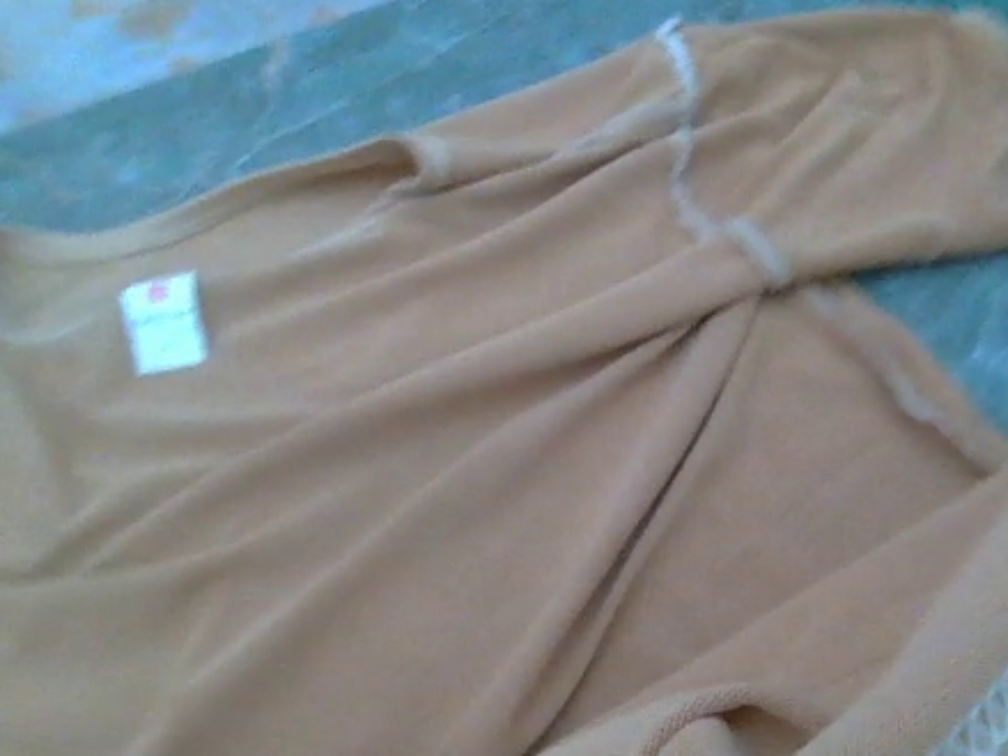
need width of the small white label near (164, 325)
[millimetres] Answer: 29 mm
